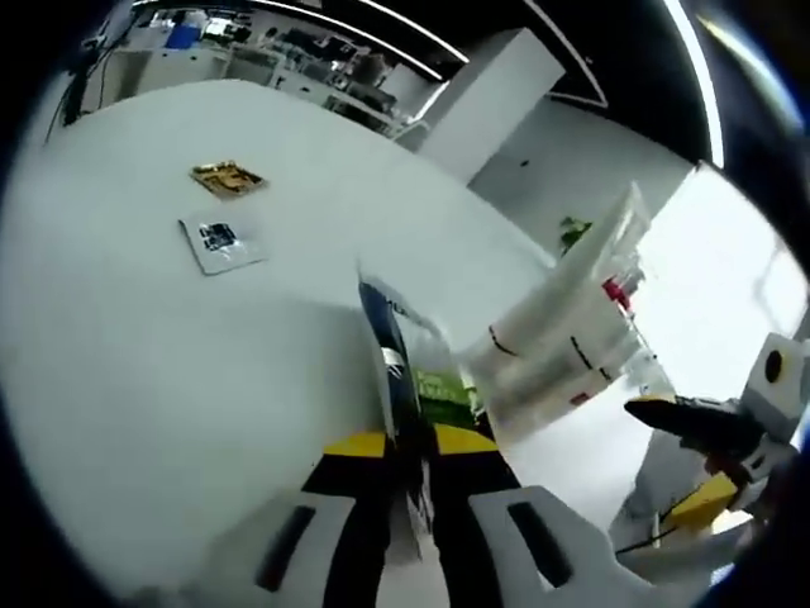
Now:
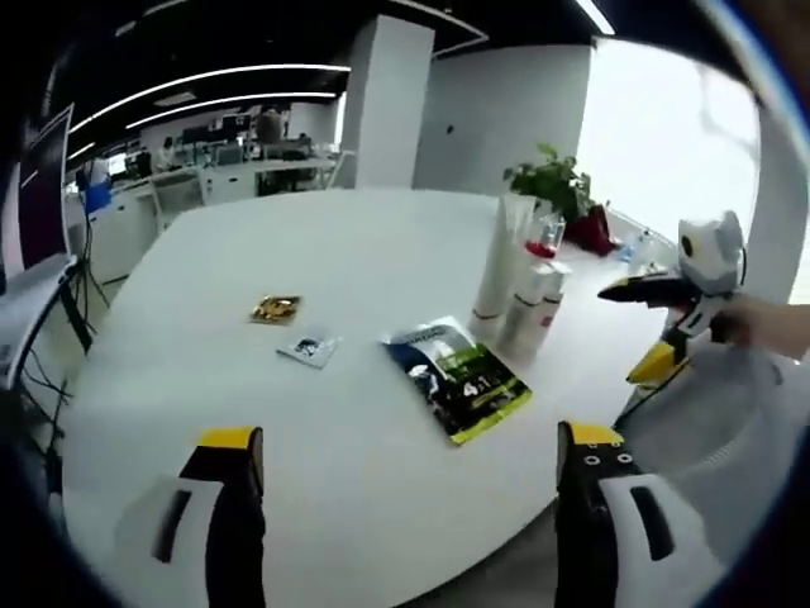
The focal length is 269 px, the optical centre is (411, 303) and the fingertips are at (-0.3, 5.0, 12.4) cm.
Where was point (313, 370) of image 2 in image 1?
[198, 271]
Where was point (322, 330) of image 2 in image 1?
[256, 227]
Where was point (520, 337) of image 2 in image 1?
[537, 405]
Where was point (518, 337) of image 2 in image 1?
[535, 400]
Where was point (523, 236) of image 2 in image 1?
[607, 270]
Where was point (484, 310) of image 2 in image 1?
[505, 338]
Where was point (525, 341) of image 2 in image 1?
[536, 410]
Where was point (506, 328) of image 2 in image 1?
[530, 380]
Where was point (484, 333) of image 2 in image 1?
[484, 369]
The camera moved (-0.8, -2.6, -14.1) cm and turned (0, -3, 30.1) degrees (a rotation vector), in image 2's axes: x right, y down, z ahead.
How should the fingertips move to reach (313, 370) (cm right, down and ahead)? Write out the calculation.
Match in image 1: (198, 271)
Lens distortion: too large to triangulate
Depth ≈ 26.7 cm
Right of the camera ≈ -10.4 cm
Down from the camera ≈ 7.1 cm
From the fingertips = (right, down, depth) − fingertips = (-10.4, 7.1, 26.7) − (-0.3, 5.0, 12.4) = (-10.1, 2.1, 14.3) cm
Between the fingers? no
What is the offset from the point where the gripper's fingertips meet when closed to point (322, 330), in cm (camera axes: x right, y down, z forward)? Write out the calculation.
Match in image 1: (256, 227)
Lens distortion: too large to triangulate
Depth ≈ 32.1 cm
Right of the camera ≈ -11.0 cm
Down from the camera ≈ 3.3 cm
From the fingertips = (right, down, depth) − fingertips = (-11.0, 3.3, 32.1) − (-0.3, 5.0, 12.4) = (-10.7, -1.7, 19.7) cm
Between the fingers? no
